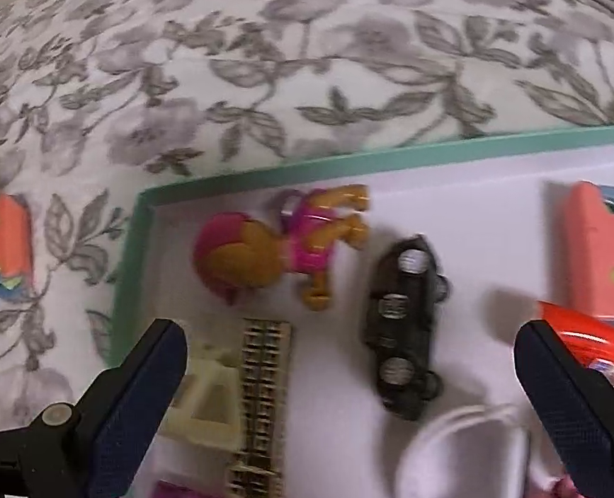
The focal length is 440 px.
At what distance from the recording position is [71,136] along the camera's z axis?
11.38 inches

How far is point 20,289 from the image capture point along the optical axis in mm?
237

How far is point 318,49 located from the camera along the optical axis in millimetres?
276

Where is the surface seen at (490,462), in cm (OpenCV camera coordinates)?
(7.3, 9.0, 15.3)

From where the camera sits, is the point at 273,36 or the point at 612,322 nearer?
the point at 612,322

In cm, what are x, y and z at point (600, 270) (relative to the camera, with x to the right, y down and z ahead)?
(12.5, 1.2, 15.5)

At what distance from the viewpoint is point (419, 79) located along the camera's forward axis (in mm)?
246

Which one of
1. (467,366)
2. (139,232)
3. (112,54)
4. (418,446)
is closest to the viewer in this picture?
(418,446)

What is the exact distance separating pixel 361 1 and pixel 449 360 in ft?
0.882

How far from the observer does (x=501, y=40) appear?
250 mm

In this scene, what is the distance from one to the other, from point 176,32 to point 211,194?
196mm

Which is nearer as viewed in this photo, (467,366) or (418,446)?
(418,446)

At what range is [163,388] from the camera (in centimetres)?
9.9

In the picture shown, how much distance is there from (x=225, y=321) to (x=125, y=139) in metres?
0.156

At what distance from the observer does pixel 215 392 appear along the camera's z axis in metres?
0.162

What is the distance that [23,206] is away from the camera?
261mm

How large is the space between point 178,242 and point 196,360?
0.262ft

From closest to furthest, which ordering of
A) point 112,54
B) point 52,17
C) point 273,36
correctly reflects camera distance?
point 273,36, point 112,54, point 52,17

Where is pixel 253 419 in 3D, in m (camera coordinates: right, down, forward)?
(-0.022, 0.068, 0.164)

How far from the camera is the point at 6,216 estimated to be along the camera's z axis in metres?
0.239

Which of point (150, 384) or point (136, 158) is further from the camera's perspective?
point (136, 158)

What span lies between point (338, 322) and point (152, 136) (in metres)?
0.175

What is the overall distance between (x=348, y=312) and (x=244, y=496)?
0.093 meters
